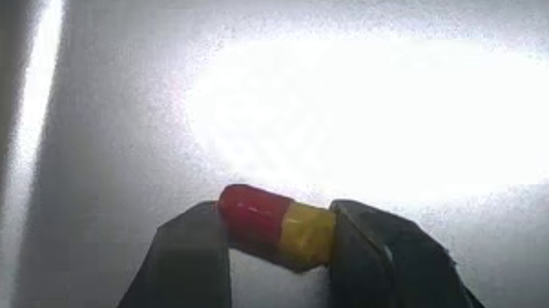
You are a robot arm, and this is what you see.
what is distance of the red-yellow capsule near (265, 219) to the camera -> 9 cm.
